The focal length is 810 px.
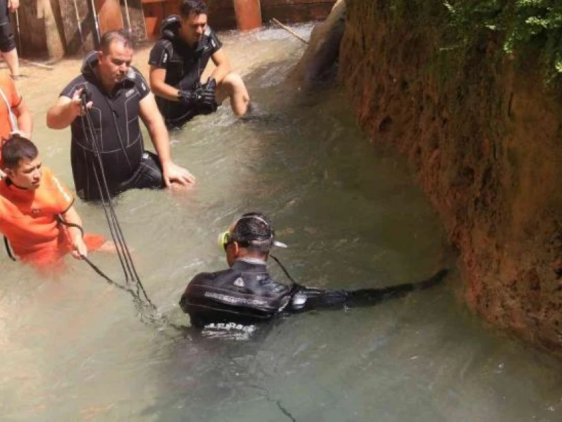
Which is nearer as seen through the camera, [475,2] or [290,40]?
[475,2]

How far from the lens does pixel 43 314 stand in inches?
204

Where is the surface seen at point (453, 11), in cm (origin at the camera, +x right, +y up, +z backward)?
(94, 109, -446)

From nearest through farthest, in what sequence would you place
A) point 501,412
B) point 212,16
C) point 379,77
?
1. point 501,412
2. point 379,77
3. point 212,16

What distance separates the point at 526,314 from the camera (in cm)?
419

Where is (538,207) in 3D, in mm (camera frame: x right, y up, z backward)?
(1280, 17, -4061)

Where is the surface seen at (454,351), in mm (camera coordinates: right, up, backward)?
(920, -746, -4323)

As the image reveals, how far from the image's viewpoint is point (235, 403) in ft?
13.8

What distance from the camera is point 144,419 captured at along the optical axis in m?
4.15

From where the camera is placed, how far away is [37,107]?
9.30 m

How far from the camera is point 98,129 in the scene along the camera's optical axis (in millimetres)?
6317

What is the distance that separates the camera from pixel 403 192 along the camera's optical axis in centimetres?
586

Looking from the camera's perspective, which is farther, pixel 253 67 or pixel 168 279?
pixel 253 67

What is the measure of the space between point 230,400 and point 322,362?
0.56 metres

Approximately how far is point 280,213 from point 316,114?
7.01 feet

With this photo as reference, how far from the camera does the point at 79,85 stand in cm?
607

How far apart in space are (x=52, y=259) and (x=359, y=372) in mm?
2362

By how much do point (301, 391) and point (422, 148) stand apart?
2.17 m

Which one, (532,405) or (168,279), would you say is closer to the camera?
(532,405)

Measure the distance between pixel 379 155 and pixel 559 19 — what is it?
2.97m

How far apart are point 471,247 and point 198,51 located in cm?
412

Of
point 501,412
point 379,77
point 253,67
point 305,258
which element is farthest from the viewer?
point 253,67

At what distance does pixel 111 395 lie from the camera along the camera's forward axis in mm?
4356
